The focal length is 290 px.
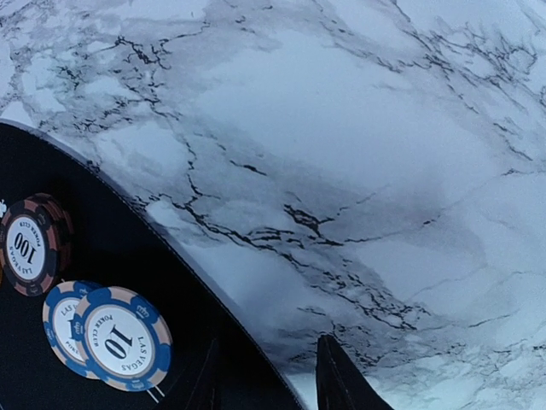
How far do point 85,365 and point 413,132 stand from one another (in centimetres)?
15.7

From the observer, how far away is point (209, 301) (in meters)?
0.100

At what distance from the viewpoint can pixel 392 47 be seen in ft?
0.350

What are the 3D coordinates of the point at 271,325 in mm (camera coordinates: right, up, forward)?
(2, -45, 102)

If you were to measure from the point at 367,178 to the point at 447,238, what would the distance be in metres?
0.042

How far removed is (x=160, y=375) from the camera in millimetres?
84

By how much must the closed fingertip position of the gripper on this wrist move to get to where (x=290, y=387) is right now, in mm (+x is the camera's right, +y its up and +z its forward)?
(8, -20, 6)

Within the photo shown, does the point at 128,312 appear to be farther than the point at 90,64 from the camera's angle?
No

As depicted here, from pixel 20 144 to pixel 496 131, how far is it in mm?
226

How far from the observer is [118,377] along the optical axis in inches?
3.28

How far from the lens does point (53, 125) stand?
0.363 feet

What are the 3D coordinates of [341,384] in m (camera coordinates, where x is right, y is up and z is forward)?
(0.019, -0.047, 0.064)

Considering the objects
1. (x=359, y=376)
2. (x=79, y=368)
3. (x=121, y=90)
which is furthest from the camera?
(x=121, y=90)

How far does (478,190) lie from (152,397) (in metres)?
0.162

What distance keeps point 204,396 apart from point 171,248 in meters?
0.053

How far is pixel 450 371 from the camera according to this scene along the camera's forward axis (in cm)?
9.7

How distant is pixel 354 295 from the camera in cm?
10.1

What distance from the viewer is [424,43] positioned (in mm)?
106

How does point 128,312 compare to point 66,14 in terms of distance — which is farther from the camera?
point 66,14

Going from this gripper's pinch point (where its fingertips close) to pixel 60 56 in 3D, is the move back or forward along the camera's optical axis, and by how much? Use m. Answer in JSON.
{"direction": "forward", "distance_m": 0.020}

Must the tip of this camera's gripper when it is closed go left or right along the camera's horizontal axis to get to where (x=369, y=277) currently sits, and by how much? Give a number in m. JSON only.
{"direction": "right", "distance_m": 0.037}

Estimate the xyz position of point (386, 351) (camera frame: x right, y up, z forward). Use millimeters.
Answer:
(47, -58, 99)

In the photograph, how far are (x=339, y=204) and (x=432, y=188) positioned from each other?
39mm

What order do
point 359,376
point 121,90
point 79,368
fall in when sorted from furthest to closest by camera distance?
point 121,90 → point 79,368 → point 359,376

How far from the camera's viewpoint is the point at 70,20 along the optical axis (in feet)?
0.378

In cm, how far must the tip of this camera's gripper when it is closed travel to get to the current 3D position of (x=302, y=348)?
1.5
